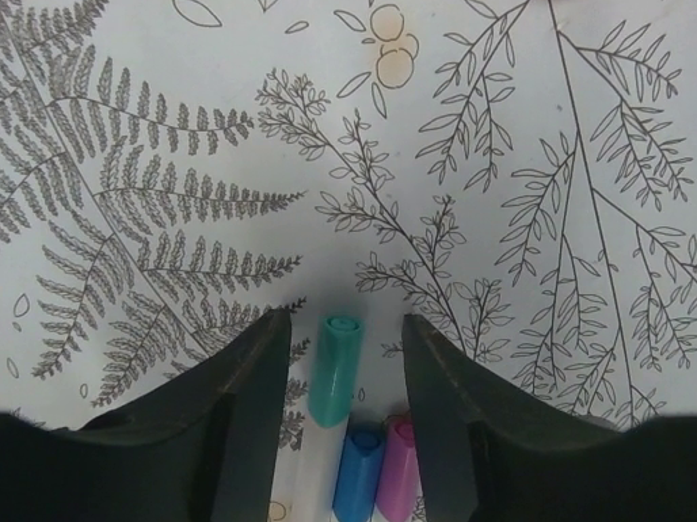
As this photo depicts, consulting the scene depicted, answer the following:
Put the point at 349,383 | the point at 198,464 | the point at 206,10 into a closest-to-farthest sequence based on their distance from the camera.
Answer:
the point at 198,464 < the point at 206,10 < the point at 349,383

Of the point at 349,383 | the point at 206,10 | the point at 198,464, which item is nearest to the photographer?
the point at 198,464

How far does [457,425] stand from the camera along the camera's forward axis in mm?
77

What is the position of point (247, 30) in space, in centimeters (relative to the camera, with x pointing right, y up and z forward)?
(-2.4, 5.6, 12.8)

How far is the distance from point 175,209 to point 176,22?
4.7 centimetres

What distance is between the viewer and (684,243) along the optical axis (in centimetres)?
14.1

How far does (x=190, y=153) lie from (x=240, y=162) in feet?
0.044

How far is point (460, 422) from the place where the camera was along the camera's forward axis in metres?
0.076

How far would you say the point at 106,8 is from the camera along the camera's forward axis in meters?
0.128

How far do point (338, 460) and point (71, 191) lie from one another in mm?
110

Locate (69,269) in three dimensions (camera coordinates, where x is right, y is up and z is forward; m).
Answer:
(-0.080, -0.002, 0.152)

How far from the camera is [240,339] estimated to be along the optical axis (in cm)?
11.8

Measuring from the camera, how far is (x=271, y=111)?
134mm

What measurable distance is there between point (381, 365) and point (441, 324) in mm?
22

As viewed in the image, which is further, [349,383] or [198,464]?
[349,383]

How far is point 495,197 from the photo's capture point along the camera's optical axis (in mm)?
139

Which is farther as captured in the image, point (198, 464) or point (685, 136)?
point (685, 136)

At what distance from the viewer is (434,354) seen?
0.107 m

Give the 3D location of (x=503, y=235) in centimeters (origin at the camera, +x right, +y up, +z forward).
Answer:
(4.2, 0.7, 14.2)

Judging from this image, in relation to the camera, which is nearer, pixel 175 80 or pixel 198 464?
pixel 198 464

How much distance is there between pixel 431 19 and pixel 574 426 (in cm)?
9.7

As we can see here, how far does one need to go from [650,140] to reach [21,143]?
6.42 inches

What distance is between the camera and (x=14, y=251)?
0.151m
